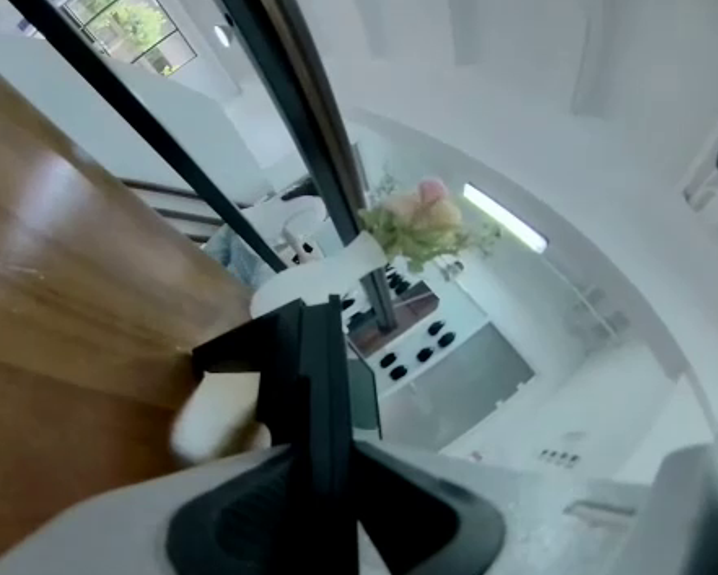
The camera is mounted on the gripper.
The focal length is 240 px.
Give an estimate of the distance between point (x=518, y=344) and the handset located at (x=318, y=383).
3.455 m
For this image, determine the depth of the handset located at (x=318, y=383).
0.109 m
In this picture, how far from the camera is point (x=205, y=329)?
0.197 m
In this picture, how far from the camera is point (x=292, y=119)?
0.339 m
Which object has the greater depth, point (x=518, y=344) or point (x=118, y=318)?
point (x=518, y=344)
